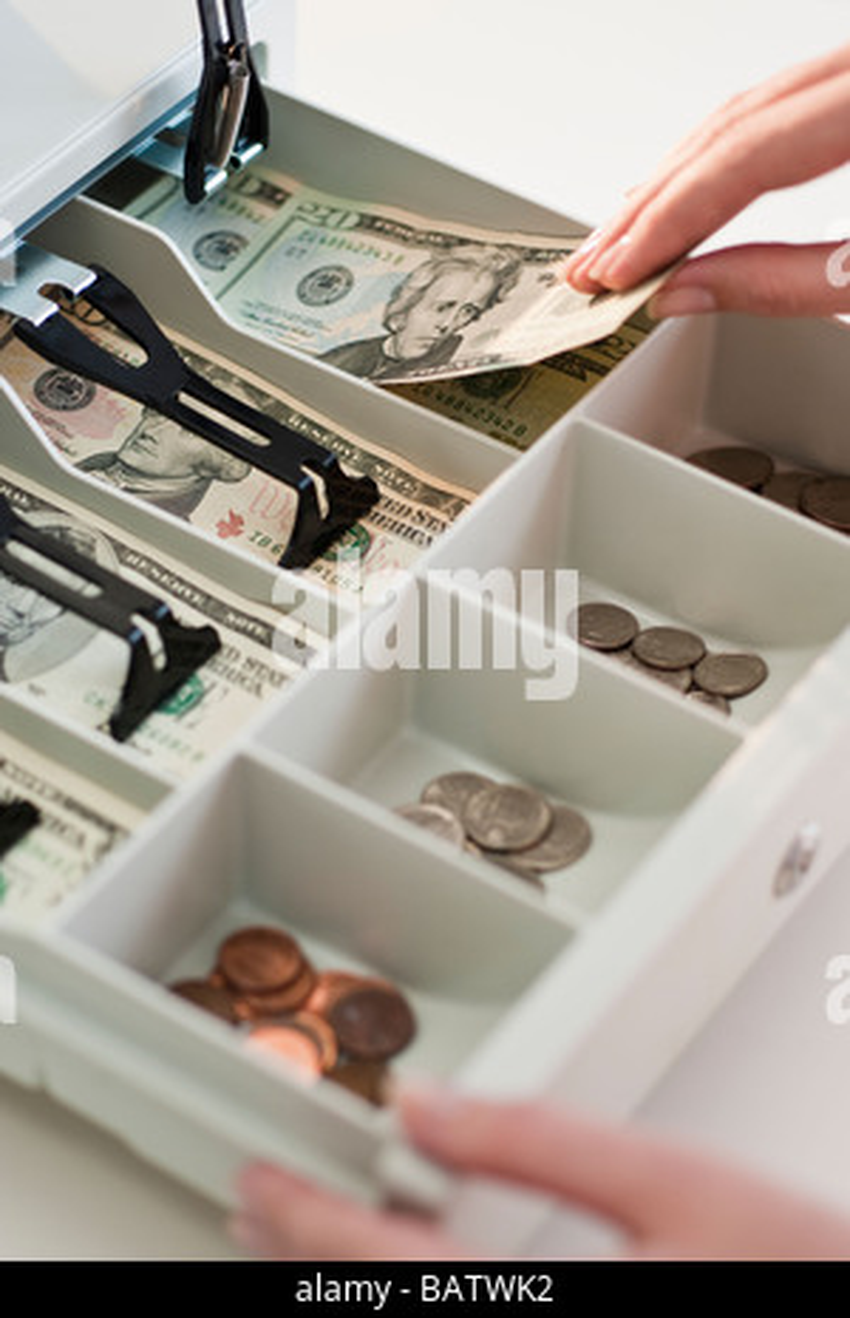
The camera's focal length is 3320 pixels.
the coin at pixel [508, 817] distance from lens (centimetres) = 79.1
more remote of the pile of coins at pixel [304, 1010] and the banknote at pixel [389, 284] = banknote
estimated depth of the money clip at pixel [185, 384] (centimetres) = 86.7
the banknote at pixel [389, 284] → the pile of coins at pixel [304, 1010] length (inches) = 10.0
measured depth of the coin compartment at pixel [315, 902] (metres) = 0.762
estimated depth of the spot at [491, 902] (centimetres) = 73.0
